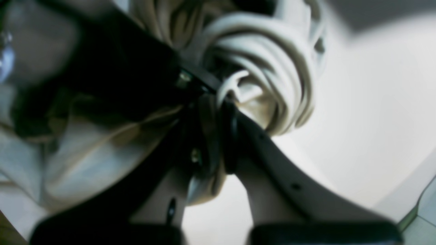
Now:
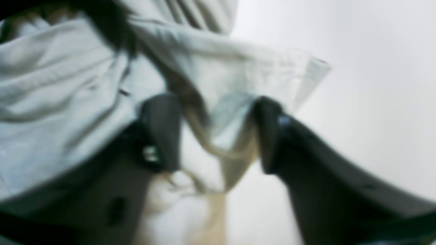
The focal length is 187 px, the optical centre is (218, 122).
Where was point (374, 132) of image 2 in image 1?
[328, 101]
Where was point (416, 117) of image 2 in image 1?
[364, 95]
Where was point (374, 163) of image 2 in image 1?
[324, 130]
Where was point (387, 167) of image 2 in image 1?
[334, 136]
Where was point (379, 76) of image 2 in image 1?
[339, 48]
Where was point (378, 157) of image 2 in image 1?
[328, 125]
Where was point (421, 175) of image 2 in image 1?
[360, 149]
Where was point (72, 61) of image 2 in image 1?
out of view
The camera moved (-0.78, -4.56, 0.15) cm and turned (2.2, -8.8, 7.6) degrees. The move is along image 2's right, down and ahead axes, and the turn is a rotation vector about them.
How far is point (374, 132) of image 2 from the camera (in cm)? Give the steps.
Same point in image 1: (328, 101)
Lens distortion: small
Without the rotation = (328, 101) rotated by (-2.2, 8.8, -7.6) degrees = (366, 88)
Shift in y = 88 - 132 = -44 px
Pixels from centre = 88 - 122 = -34 px
Depth = (focal length × move down - pixels from centre × move ahead) / shift = (187 × (-4.56) - (-34) × 0.15) / (-44) = (-852.72 - (-5.1)) / (-44) = -847.62 / (-44) = 19.3 cm
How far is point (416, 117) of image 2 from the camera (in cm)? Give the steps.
Same point in image 1: (364, 95)
Lens distortion: small
Without the rotation = (364, 95) rotated by (-2.2, 8.8, -7.6) degrees = (410, 75)
Shift in y = 75 - 117 = -42 px
Pixels from centre = 75 - 122 = -47 px
Depth = (focal length × move down - pixels from centre × move ahead) / shift = (187 × (-4.56) - (-47) × 0.15) / (-42) = (-852.72 - (-7.05)) / (-42) = -845.67 / (-42) = 20.1 cm
